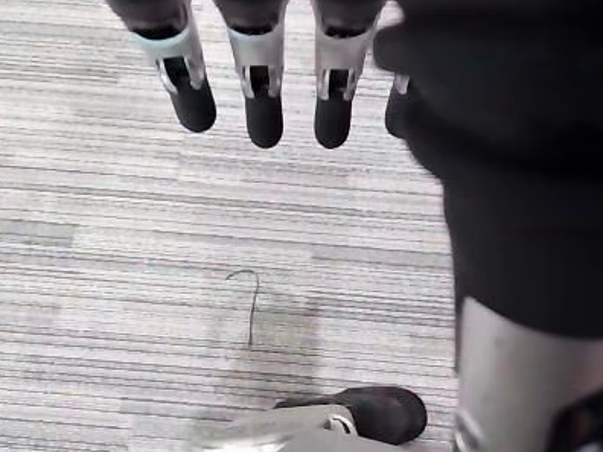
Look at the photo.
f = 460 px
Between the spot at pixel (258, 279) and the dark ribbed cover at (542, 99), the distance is 0.560 m.
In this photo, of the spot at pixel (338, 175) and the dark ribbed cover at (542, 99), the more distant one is the spot at pixel (338, 175).
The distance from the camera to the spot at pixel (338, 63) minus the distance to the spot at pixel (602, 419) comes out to 0.075 m.
